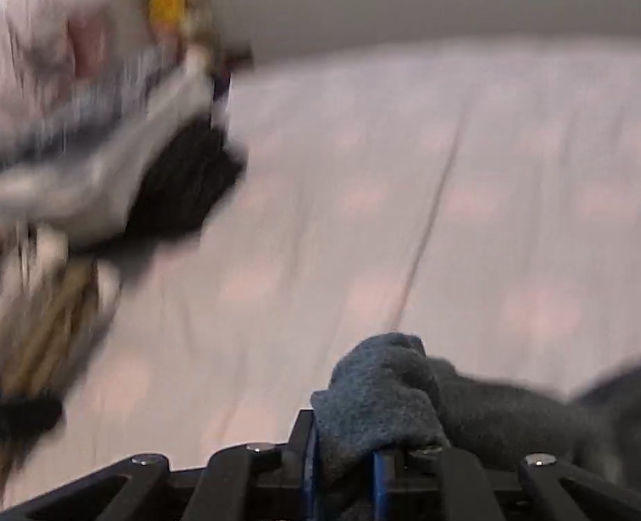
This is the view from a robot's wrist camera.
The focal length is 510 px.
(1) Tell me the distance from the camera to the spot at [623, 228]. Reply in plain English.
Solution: Around 45.7 cm.
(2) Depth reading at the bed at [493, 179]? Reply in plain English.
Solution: Looks like 58.8 cm.
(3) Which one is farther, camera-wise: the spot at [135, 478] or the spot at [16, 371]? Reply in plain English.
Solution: My answer is the spot at [16, 371].
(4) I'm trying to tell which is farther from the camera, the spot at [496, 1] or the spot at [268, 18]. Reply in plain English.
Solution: Looks like the spot at [268, 18].
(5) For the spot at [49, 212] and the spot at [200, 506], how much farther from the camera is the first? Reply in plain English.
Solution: Roughly 50.4 cm farther from the camera.
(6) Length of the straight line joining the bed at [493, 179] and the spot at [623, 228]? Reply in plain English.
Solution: Roughly 17.5 cm.
